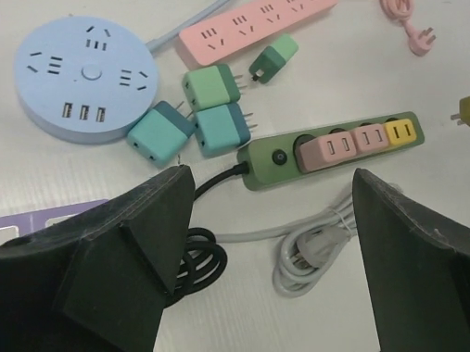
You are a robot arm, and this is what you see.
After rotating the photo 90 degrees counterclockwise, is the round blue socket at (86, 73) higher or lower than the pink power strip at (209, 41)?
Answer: Lower.
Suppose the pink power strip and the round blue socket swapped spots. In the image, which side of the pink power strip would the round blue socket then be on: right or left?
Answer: Right.
